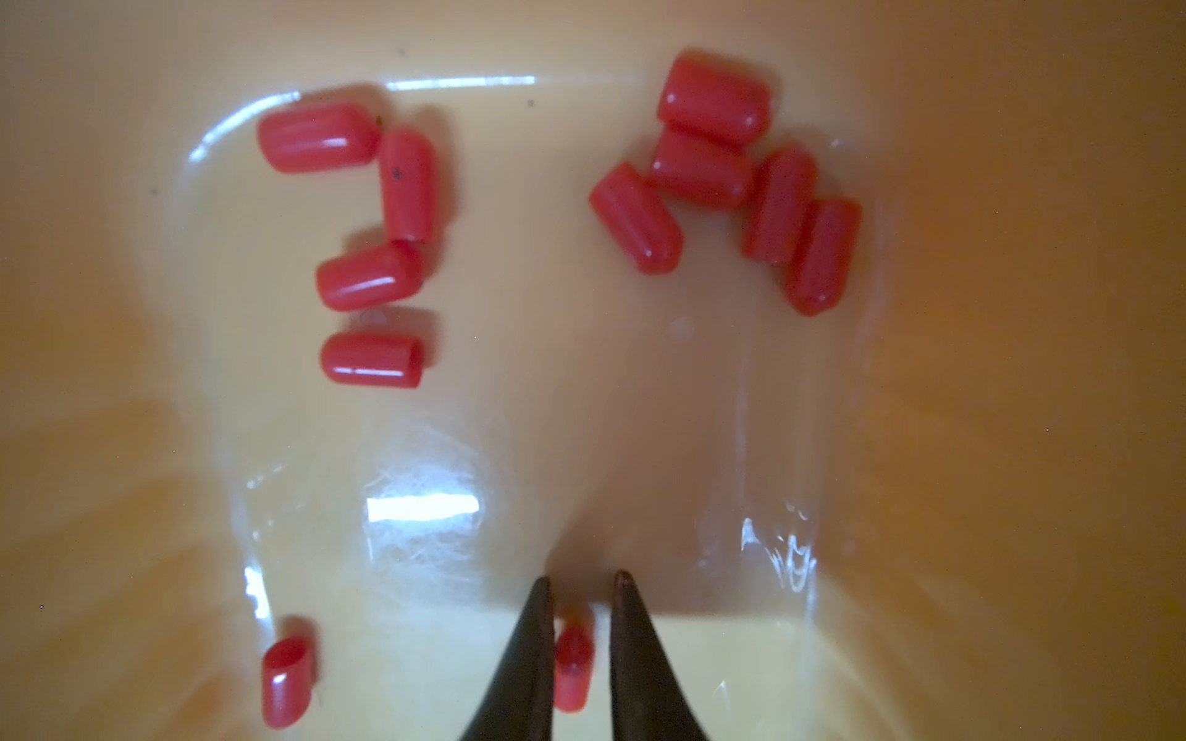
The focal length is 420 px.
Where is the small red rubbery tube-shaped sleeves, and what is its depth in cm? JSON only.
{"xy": [705, 166], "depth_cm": 7.1}
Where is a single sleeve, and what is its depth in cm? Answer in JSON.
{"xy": [572, 667], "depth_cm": 9.7}
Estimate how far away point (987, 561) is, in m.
0.07
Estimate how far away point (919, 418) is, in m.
0.07
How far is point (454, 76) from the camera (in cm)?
7.2
